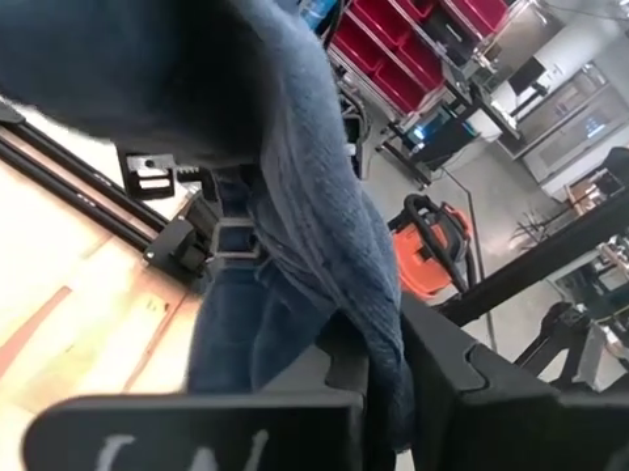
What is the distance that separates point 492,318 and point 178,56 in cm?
383.7

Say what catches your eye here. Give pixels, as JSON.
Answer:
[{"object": "denim", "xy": [316, 236]}]

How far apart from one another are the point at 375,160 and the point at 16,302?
3556 mm

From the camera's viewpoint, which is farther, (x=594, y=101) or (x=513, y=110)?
(x=594, y=101)

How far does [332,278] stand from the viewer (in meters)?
0.09

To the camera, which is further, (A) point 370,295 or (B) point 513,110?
(B) point 513,110

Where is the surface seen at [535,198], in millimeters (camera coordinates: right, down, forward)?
(2918, -494, 5396)

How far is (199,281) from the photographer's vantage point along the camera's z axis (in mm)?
721

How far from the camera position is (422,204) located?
2.68 meters

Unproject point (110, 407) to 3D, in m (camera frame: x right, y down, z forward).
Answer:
(-0.016, 0.014, 0.035)

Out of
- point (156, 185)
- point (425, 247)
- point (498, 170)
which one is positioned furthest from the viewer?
point (498, 170)

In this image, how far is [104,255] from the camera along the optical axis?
2.150 feet

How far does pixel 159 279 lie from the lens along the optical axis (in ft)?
2.26

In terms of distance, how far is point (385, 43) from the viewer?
13.153 feet

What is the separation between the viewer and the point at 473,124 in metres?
3.95

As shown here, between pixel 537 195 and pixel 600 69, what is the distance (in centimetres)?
161.0

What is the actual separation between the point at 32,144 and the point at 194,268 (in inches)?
12.17

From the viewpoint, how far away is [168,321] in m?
0.66
